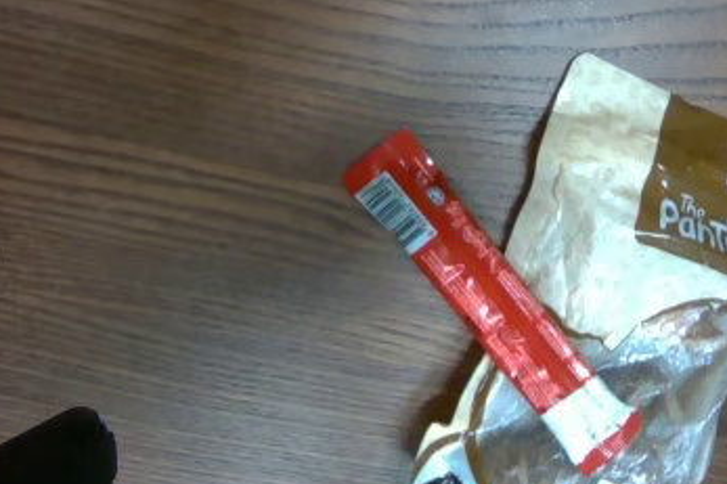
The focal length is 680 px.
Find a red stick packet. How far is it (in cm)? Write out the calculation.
Position in the image: (394, 181)
Opposite edges: (372, 151), (617, 454)
Apparent size = √((617 − 372)² + (454 − 151)²) = 390 px
Actual size ≈ 15.7 cm
Depth = focal length × actual size ÷ apparent size = 680 × 15.7 ÷ 390 = 27.4 cm
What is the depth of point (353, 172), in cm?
26.5
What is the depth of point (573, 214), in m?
0.260
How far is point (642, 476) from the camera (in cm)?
28.4
